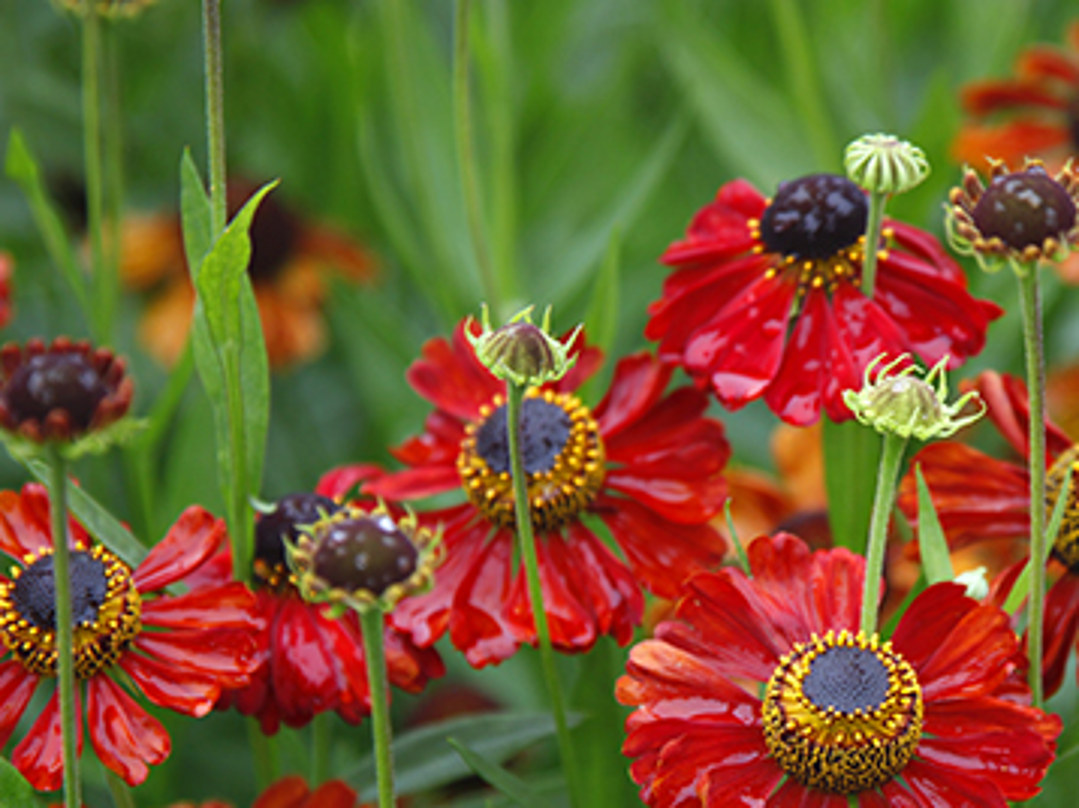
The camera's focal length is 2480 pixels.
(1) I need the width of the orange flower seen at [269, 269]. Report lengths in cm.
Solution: Approximately 5.9 centimetres.
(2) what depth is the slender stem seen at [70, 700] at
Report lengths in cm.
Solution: Depth: 29.5 centimetres.
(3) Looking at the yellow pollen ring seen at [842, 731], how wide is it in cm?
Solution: 2.0 centimetres wide.
